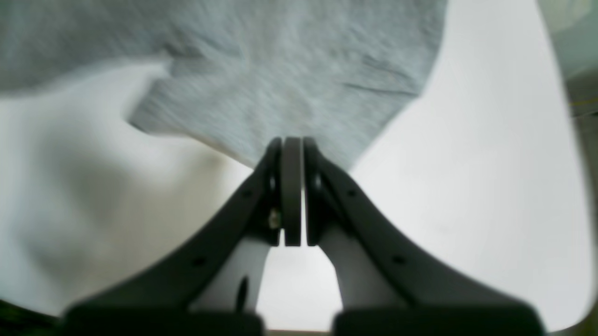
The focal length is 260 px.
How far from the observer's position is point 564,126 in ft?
0.897

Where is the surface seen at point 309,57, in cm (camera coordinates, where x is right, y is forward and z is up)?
(0.9, 24.3, 10.5)

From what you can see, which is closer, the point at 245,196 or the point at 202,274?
the point at 202,274

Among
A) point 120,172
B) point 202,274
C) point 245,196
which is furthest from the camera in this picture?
point 120,172

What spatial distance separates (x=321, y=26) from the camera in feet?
0.831

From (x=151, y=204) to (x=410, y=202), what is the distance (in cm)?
21.4

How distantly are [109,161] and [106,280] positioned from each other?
87mm

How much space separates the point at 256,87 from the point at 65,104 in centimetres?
15.1

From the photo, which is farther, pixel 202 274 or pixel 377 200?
pixel 377 200

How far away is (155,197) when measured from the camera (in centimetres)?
19.6

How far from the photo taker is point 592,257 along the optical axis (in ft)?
0.793

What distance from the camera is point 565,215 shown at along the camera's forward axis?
248mm

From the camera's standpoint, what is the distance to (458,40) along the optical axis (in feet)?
0.913

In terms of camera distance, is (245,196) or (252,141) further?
(252,141)

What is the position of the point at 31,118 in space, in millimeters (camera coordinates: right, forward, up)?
(-207, 194, 39)

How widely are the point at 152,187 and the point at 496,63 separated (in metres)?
0.365

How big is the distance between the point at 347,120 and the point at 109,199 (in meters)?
0.202

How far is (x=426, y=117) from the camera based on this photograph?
0.249 metres

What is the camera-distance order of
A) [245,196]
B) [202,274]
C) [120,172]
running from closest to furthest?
1. [202,274]
2. [245,196]
3. [120,172]

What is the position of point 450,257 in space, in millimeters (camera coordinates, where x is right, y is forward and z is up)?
(131, 221, -77)

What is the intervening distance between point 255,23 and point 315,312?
0.849 ft

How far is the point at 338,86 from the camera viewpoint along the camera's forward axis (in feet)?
0.786

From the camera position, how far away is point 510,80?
277mm
